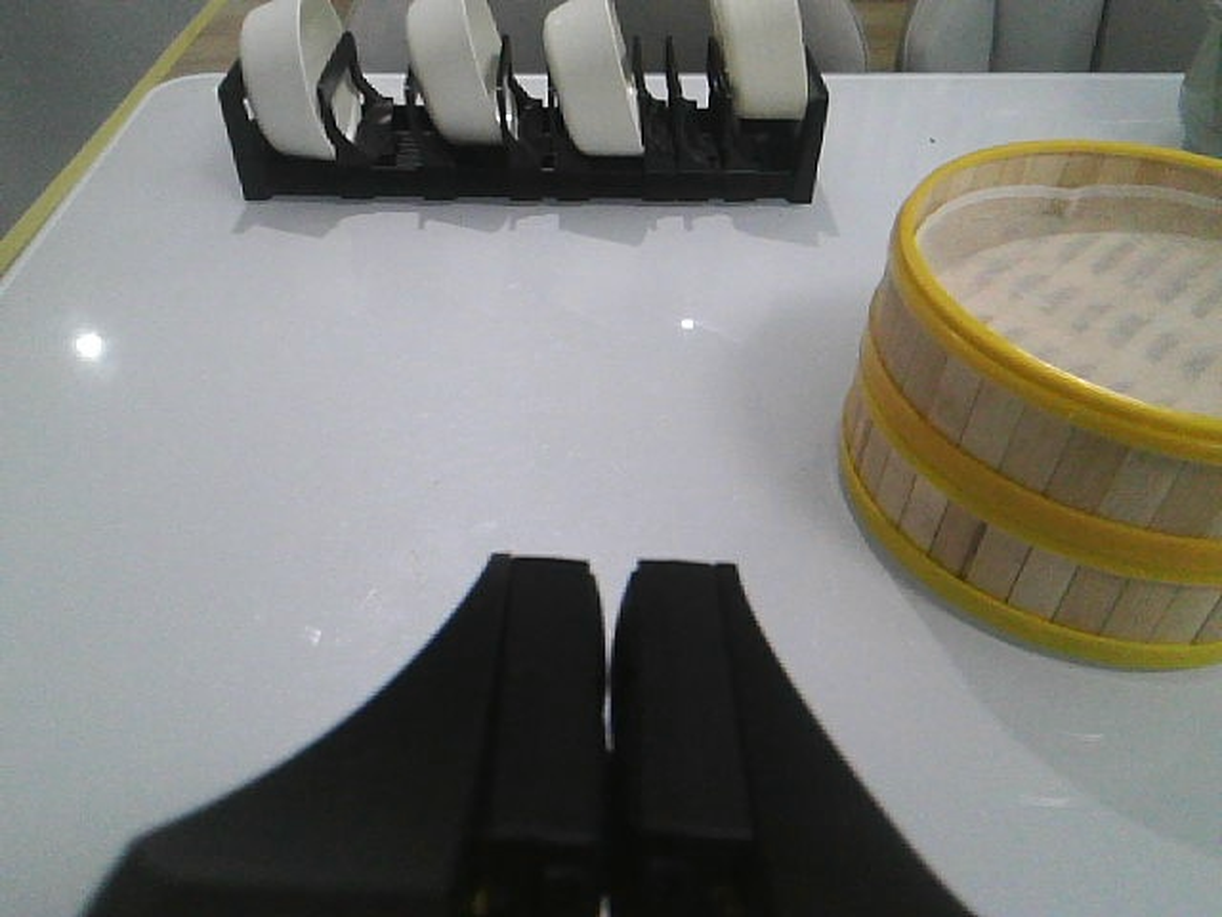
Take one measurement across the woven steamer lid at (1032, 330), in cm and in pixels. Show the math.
Physical size ≈ 21.2 cm
Edges: (1032, 144), (1032, 640)
Size in the image = 640 - 144 = 496 px
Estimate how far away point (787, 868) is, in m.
0.067
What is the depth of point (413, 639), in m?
0.394
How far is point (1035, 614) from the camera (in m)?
0.388
